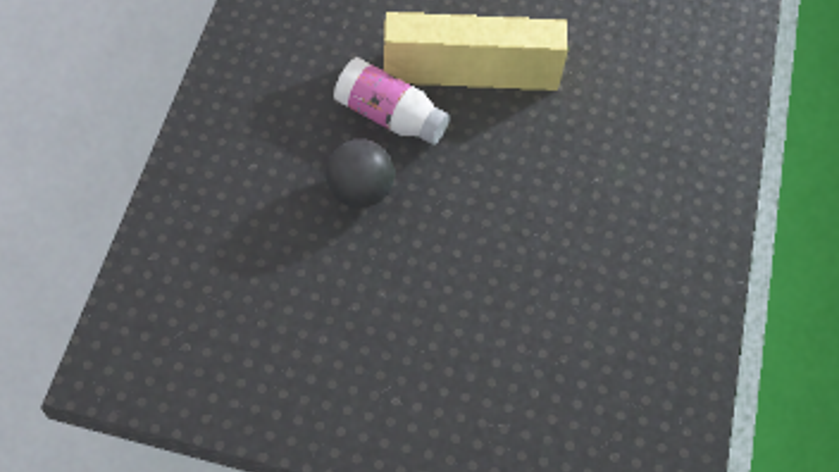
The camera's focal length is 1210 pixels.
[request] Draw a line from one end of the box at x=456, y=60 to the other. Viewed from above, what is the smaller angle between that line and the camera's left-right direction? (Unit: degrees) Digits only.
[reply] 1
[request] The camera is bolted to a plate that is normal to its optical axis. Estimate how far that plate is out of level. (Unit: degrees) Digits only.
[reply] 28
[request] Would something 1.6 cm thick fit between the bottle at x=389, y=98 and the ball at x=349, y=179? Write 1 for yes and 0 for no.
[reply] 1
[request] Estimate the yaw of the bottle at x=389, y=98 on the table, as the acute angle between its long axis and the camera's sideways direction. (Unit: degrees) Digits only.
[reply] 32
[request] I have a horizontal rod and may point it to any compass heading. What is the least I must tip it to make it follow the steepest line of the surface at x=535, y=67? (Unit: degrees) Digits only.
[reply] 90
